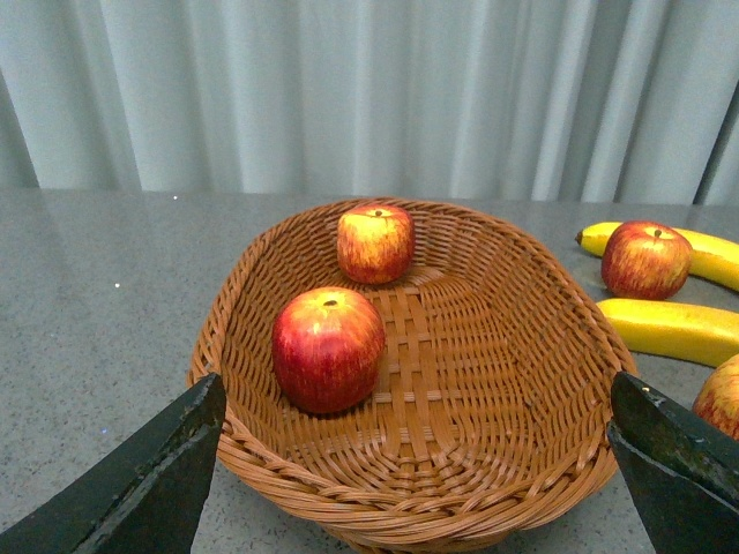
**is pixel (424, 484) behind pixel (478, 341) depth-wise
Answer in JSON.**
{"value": false}

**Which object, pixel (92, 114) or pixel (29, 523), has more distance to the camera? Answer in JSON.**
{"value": "pixel (92, 114)"}

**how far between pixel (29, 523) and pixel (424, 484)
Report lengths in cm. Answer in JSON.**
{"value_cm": 20.6}

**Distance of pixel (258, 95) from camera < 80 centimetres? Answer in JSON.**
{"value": true}

